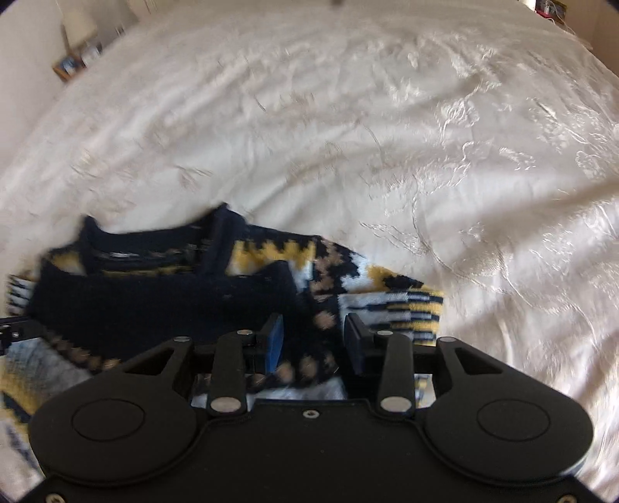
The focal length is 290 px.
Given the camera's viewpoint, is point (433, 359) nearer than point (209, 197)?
Yes

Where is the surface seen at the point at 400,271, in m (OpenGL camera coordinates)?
(0.055, -0.011, -0.174)

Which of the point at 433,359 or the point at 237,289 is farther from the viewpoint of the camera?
the point at 237,289

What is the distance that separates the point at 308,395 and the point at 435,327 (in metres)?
0.08

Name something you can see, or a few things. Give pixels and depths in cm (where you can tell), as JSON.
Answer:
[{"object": "lamp", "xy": [79, 23]}, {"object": "embroidered bedspread", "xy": [444, 154], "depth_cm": 21.5}, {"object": "striped sleeve", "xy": [402, 309], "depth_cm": 15.5}]

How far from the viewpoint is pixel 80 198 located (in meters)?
0.27

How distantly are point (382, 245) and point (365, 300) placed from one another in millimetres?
43

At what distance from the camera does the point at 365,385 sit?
0.451 feet

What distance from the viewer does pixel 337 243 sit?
0.19 meters

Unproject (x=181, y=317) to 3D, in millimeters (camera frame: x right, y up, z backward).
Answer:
(-85, -41, -170)

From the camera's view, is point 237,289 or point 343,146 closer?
point 237,289

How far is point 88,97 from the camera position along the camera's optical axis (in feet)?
1.57

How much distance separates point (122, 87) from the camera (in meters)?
0.43

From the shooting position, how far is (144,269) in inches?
7.96

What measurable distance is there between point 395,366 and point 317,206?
0.487 ft

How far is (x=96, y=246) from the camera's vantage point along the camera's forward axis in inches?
8.56

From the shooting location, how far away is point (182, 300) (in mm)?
175

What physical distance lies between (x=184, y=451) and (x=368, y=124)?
268 millimetres
